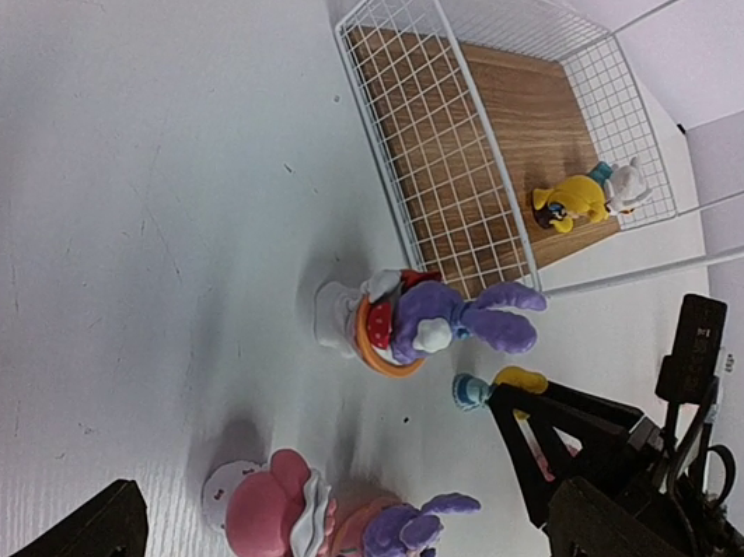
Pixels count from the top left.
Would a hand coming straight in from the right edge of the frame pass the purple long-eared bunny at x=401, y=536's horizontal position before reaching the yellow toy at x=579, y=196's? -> No.
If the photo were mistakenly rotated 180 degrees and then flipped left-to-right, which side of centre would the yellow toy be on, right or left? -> Right.
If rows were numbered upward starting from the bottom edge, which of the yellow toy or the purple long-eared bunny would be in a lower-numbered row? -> The purple long-eared bunny.
